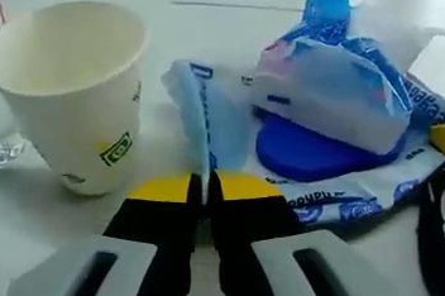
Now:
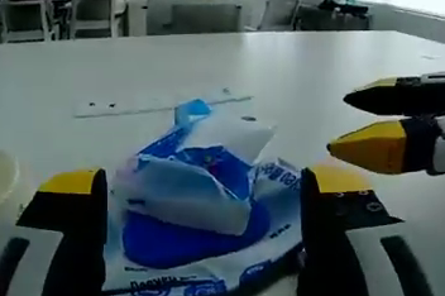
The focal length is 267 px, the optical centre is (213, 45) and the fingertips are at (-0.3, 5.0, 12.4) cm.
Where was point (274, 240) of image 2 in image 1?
[414, 161]
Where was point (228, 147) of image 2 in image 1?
[384, 49]
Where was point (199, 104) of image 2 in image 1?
out of view
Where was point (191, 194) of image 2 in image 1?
[351, 92]
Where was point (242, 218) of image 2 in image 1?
[396, 133]
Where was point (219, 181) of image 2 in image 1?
[389, 83]
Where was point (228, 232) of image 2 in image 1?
[374, 148]
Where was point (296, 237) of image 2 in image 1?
[438, 157]
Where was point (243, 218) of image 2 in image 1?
[397, 133]
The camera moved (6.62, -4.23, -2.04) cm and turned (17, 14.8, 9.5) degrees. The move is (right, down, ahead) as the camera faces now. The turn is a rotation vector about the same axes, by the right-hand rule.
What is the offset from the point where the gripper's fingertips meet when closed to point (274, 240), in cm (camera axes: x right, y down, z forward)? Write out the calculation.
Same point in image 1: (414, 161)
Lens distortion: too large to triangulate
Estimated depth ≈ 15.6 cm
Right of the camera ≈ 4.6 cm
Down from the camera ≈ 14.5 cm
From the fingertips = (right, down, depth) − fingertips = (4.6, 14.5, 15.6) − (-0.3, 5.0, 12.4) = (4.9, 9.5, 3.2) cm
Between the fingers? no
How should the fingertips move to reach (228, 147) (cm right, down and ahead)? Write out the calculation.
Same point in image 1: (384, 49)
Lens distortion: too large to triangulate
Estimated depth ≈ 19.4 cm
Right of the camera ≈ 1.2 cm
Down from the camera ≈ 7.8 cm
From the fingertips = (right, down, depth) − fingertips = (1.2, 7.8, 19.4) − (-0.3, 5.0, 12.4) = (1.5, 2.8, 7.0) cm
Between the fingers? no
